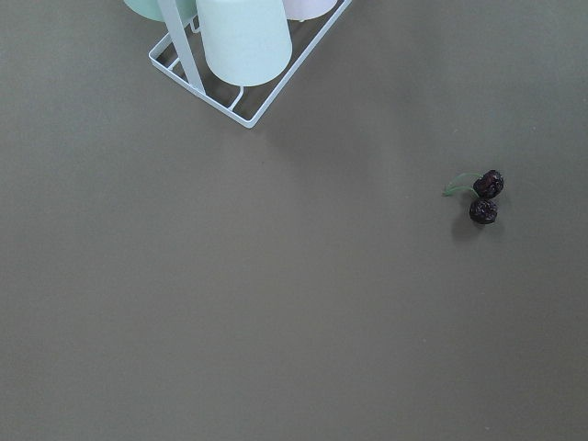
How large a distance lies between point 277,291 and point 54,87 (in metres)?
0.318

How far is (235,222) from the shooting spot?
0.419 m

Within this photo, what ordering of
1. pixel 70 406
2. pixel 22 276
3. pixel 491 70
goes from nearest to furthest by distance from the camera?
pixel 70 406, pixel 22 276, pixel 491 70

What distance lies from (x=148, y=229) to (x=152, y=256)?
2.8 centimetres

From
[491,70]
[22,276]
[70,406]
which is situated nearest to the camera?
[70,406]

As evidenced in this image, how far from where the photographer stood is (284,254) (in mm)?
412

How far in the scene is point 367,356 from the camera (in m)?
0.392

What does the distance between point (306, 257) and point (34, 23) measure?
395mm

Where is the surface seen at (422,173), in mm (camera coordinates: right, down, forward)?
(130, -51, 434)

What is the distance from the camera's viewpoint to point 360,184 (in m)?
0.430

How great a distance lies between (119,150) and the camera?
0.435 m

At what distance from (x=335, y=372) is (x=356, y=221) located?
143mm

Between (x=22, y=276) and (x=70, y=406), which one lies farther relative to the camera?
(x=22, y=276)

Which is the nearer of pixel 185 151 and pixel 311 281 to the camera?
pixel 311 281

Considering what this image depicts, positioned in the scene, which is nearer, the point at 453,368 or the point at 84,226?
the point at 453,368

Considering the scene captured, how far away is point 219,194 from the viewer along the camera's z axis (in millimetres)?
426

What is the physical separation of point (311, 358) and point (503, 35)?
0.406 m

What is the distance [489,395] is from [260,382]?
0.679 feet

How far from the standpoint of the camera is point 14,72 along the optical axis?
0.454m

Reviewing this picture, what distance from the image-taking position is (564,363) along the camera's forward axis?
0.393 metres

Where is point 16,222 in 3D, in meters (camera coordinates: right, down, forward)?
(-0.271, 0.000, 0.415)

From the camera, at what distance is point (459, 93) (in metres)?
0.456

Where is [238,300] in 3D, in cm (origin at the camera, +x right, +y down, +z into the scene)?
(-5.3, 7.3, 40.2)
